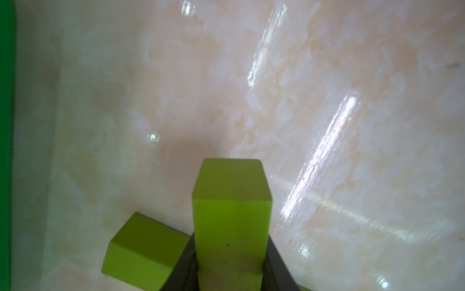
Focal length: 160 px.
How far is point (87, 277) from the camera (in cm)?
16.1
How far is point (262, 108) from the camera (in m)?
0.110
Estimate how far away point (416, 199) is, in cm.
12.2
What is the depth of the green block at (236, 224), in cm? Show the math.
Physical size ≈ 3.0 cm
Edge pixels: (194, 224), (269, 224)
Size in pixels = 269 - 194 = 75 px
Distance from the camera = focal length × physical size / size in pixels = 160 × 3.0 / 75 = 6.4 cm
